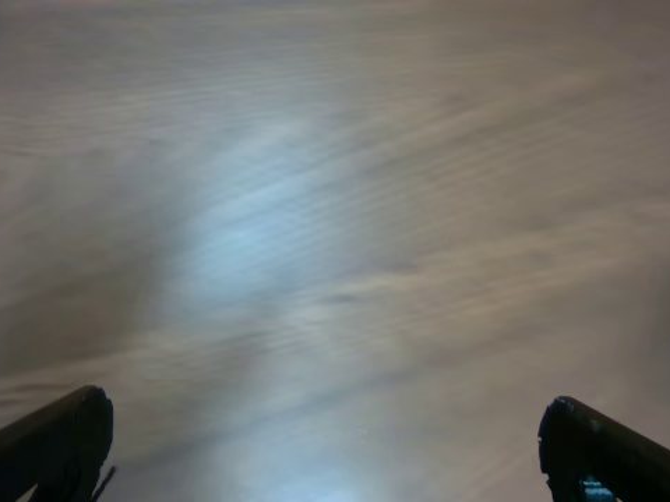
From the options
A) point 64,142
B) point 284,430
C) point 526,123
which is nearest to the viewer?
point 64,142

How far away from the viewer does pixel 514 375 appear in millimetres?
371

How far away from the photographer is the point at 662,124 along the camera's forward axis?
43.0cm

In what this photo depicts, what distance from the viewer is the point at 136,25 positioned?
28.9cm

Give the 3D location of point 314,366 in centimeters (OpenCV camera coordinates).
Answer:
(-1.4, 8.1, 31.9)

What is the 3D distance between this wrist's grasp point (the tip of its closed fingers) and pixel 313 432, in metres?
0.241

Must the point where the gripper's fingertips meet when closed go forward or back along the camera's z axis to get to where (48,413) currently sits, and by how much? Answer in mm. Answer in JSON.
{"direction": "back", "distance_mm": 19}

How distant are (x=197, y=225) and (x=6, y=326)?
0.410 ft

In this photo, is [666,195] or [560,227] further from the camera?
[666,195]

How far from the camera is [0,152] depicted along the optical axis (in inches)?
10.37

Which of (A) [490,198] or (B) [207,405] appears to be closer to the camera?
(B) [207,405]

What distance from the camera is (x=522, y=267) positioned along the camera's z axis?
1.234 ft

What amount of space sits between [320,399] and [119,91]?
244mm

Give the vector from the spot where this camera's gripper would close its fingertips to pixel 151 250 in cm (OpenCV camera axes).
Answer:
(-11.5, -3.4, 19.3)

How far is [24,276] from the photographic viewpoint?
10.44 inches

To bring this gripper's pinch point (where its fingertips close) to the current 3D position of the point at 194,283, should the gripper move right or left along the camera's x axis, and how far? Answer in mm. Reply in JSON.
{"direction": "left", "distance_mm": 90}

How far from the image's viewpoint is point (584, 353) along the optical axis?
1.294 ft

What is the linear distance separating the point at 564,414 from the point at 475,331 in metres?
0.283

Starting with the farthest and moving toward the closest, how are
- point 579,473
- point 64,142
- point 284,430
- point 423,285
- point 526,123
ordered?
point 526,123, point 423,285, point 284,430, point 64,142, point 579,473

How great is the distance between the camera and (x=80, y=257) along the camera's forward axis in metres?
0.275

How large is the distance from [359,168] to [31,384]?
252mm

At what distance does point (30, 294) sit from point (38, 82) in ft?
0.421

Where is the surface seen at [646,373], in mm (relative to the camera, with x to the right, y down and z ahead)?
(287, 113, 416)

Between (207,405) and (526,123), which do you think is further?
(526,123)

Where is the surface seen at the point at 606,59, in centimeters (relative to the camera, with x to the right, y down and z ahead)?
(24.6, -17.4, 41.0)

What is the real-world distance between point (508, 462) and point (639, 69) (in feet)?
1.231

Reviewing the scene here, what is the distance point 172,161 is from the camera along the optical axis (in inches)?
11.55
